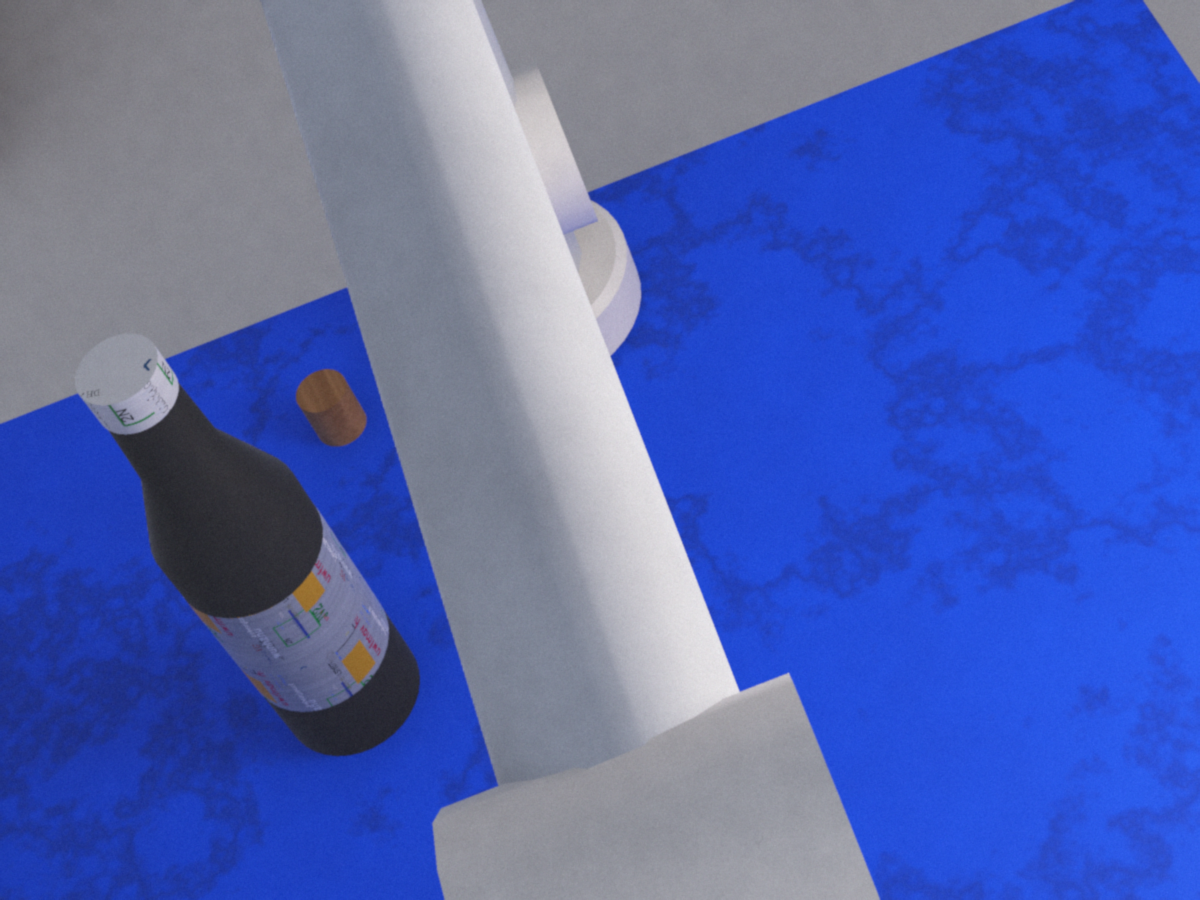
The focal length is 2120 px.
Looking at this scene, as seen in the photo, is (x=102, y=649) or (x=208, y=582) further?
(x=102, y=649)

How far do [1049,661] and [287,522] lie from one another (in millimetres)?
297

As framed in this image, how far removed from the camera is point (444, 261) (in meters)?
0.51

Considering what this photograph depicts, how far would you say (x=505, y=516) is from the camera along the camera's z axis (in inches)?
18.31

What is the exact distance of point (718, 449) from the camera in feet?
3.01

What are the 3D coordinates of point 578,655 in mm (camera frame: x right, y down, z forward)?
(-4, 43, 444)

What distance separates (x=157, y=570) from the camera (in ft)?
3.15

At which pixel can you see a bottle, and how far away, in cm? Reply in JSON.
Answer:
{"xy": [254, 558], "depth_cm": 76.6}

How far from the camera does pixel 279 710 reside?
857mm

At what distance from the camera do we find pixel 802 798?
407 millimetres

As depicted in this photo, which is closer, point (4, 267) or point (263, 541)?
point (263, 541)

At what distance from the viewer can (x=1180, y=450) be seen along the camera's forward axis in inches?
33.85

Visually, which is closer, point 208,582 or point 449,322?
point 449,322

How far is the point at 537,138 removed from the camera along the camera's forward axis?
0.87m

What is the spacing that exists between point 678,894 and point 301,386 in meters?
0.59

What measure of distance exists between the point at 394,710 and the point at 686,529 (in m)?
0.14

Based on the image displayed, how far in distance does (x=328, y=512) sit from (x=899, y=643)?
270 millimetres

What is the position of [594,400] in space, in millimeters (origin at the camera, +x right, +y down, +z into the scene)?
(-1, -11, 488)
